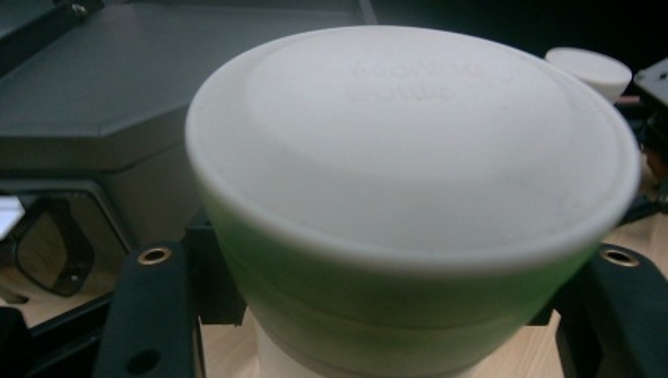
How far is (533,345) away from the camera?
0.714 feet

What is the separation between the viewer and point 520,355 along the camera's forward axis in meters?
0.213

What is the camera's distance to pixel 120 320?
0.057 metres
